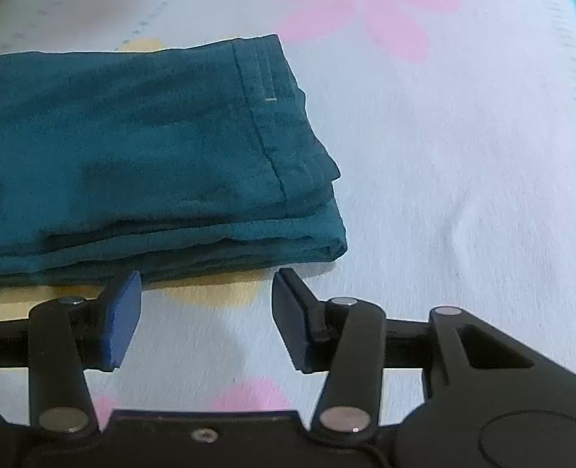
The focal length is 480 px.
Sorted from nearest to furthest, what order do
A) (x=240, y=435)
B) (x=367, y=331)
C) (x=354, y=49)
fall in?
1. (x=240, y=435)
2. (x=367, y=331)
3. (x=354, y=49)

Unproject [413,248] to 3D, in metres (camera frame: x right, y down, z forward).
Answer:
(0.072, 0.009, 0.269)

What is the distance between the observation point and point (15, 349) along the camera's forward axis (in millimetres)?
79

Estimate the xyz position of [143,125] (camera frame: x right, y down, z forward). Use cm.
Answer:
(-8.5, -6.4, 26.8)

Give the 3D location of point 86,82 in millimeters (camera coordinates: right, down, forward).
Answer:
(-130, -98, 278)

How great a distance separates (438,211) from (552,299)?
0.091 m

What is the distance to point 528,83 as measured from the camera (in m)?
0.379

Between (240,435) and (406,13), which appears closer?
(240,435)

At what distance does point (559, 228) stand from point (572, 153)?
0.086m

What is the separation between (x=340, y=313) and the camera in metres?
0.100

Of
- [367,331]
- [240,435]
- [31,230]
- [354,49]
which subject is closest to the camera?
[240,435]

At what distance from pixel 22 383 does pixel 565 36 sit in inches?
22.97

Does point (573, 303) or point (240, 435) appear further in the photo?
point (573, 303)

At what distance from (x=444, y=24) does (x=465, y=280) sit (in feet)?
0.980

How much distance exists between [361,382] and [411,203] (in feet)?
0.754

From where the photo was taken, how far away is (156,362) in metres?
0.214

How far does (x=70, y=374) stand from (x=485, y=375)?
0.066 m

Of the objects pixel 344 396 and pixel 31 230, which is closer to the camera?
pixel 344 396

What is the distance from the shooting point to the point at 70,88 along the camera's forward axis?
275 millimetres

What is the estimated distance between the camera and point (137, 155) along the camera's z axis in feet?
0.839

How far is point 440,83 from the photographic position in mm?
368

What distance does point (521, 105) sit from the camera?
35.7 centimetres

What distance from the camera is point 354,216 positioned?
0.281m
